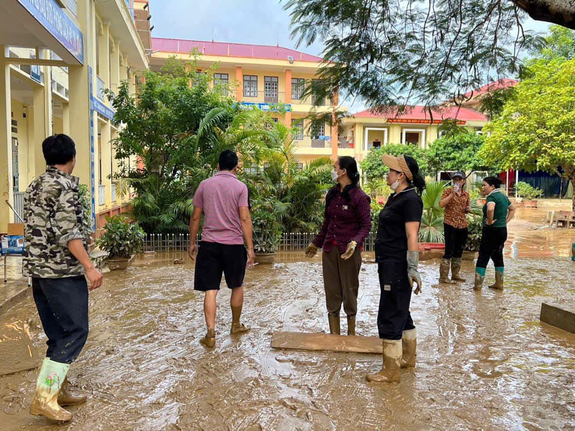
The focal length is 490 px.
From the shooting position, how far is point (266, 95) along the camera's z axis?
3482cm

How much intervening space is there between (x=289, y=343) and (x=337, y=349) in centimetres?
45

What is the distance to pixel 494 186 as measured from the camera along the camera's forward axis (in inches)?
276

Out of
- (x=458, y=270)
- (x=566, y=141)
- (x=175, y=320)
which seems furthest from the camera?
(x=566, y=141)

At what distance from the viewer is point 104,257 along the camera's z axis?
8.42m

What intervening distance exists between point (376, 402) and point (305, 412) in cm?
54

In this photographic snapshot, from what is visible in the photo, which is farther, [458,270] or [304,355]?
[458,270]

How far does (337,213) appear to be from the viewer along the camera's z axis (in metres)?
4.70

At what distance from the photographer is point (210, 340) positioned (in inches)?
181

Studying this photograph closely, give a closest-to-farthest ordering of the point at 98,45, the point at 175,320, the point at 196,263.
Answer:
the point at 196,263 < the point at 175,320 < the point at 98,45

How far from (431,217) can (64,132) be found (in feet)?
32.7

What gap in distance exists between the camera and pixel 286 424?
3.17 m

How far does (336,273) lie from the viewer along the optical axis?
15.5ft

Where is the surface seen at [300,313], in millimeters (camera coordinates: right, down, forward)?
(162, 1186, 5967)

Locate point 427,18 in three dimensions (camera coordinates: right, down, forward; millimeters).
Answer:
(1861, -2622, 6491)

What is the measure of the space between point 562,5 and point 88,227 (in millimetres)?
4115

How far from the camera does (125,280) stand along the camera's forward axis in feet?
25.4

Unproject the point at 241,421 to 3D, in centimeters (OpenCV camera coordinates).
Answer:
(-30, 134, 321)

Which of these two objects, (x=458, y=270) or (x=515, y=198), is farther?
(x=515, y=198)

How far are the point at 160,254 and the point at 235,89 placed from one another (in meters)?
23.5

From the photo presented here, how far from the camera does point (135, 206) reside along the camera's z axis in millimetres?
10765

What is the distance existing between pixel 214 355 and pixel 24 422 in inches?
63.7
